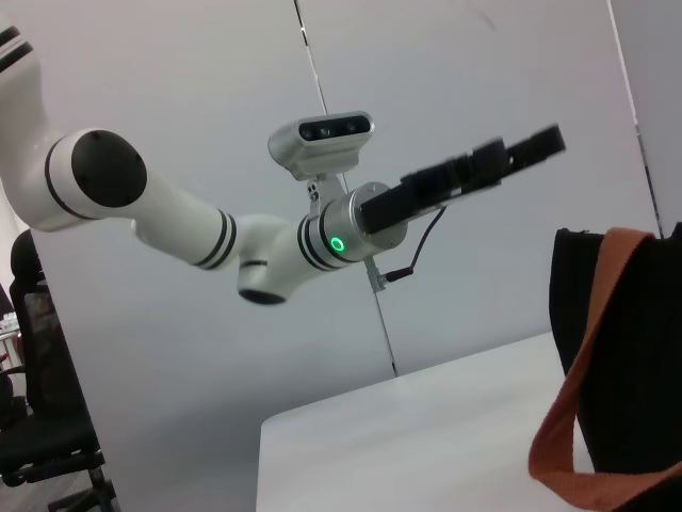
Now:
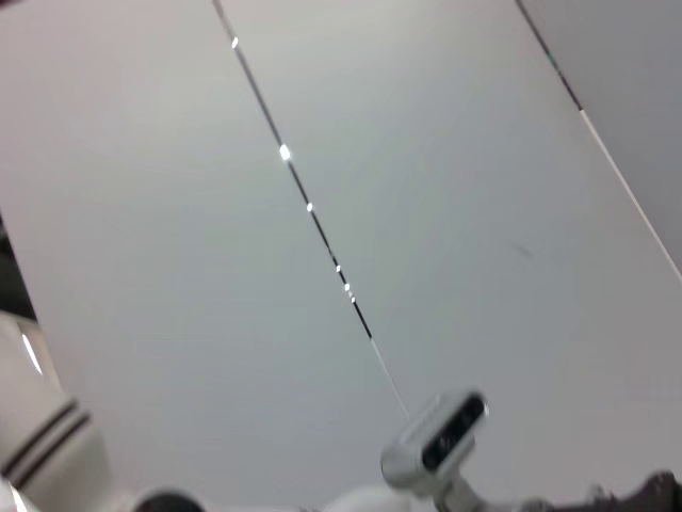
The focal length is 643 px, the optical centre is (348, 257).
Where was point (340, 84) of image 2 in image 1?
out of view
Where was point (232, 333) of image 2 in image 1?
[172, 50]
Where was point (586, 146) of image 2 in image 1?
out of view
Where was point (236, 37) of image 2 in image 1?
out of view
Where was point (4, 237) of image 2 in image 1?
out of view
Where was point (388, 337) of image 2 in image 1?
[334, 87]
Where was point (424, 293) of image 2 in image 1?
[378, 48]
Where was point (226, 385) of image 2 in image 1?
[160, 104]
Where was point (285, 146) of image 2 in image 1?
out of view
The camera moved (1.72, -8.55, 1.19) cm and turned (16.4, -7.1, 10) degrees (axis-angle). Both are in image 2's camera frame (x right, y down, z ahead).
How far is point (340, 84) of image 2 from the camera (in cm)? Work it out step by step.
Same point in image 1: out of view, so can't triangulate
Depth by eye ≈ 92.3 cm
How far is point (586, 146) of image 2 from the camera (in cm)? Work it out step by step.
Same point in image 1: out of view, so can't triangulate
Depth by eye ≈ 89.3 cm
